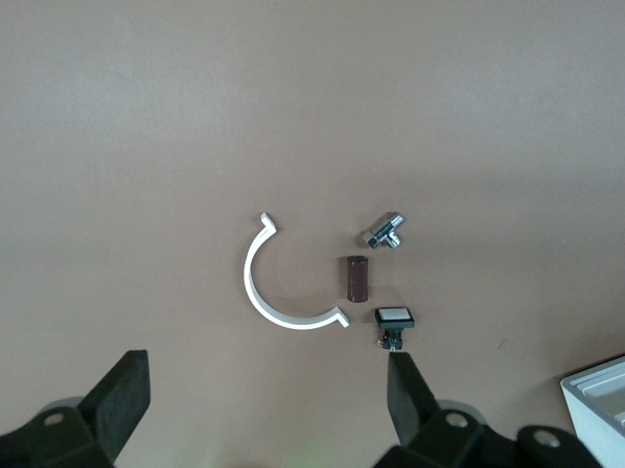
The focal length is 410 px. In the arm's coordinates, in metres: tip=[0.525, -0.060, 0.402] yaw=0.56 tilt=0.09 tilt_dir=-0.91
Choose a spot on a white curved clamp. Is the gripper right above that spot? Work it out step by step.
White curved clamp: at (336, 316)
Spot straight below the gripper: (283, 215)
Error right in the picture ~ 0.072 m
Error up in the picture ~ -0.145 m
Picture right, in the arm's axes = (cos(yaw), sin(yaw)) = (cos(0.56), sin(0.56)) = (0.847, 0.531)
Picture up, in the arm's axes = (-sin(yaw), cos(yaw)) = (-0.531, 0.847)
Move = error right * picture right + error up * picture up = 0.072 * (0.847, 0.531) + (-0.145) * (-0.531, 0.847) = (0.138, -0.085) m
Goal = tip + move = (0.525, -0.060) + (0.138, -0.085) = (0.663, -0.145) m
Distance to move = sqrt(0.138**2 + (-0.085)**2) = 0.162 m
Lined up (within 0.02 m)? 0.162 >= 0.02, so no
